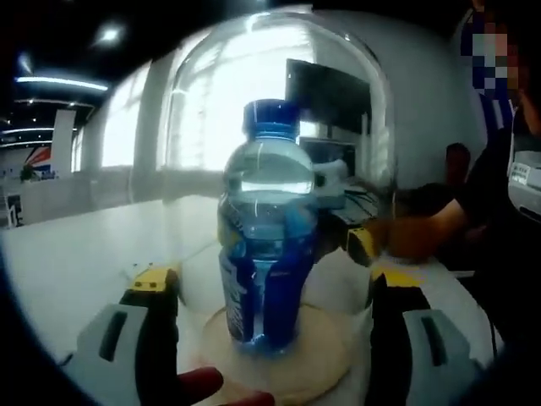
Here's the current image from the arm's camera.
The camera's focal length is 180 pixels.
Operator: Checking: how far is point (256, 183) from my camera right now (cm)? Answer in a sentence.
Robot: Relative to the camera, point (256, 183) sits at a depth of 9.5 cm.
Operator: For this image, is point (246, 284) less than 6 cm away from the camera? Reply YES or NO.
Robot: NO
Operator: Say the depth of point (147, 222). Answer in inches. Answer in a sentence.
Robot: In camera coordinates, point (147, 222) has a depth of 19.0 in.
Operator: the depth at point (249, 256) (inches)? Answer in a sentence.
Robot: From where the picture was taken, point (249, 256) is about 3.7 in away.
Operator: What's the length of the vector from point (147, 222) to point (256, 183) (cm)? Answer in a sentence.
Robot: The actual distance between point (147, 222) and point (256, 183) is close to 57.6 cm.
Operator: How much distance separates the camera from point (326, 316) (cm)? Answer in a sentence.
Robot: Point (326, 316) sits 19.0 cm from the camera.
